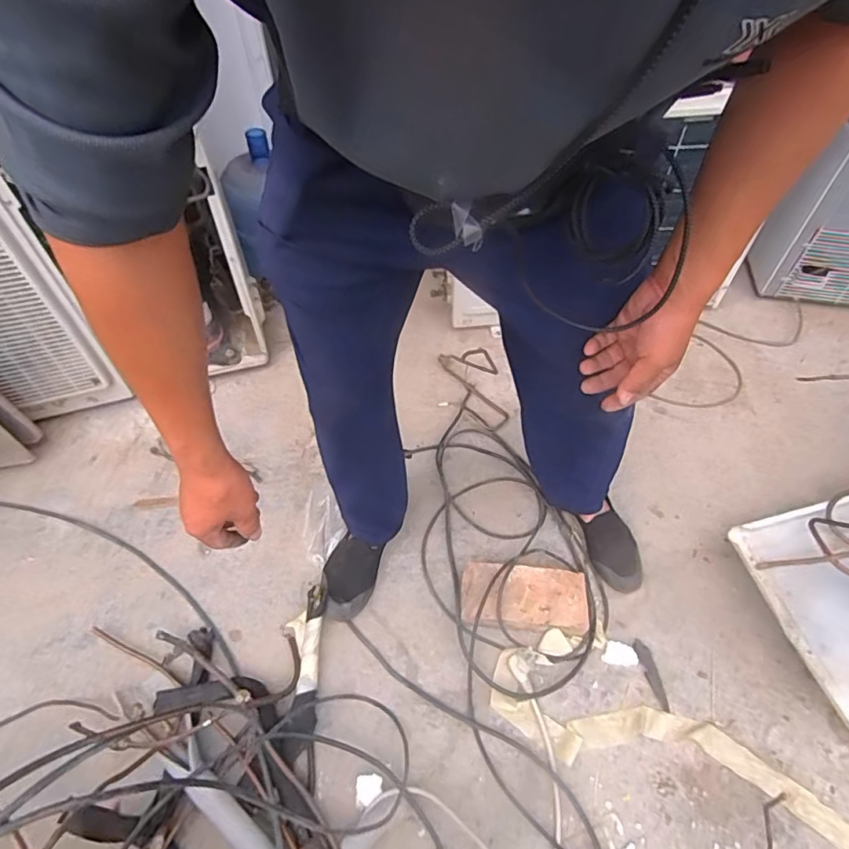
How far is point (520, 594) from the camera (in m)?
0.974
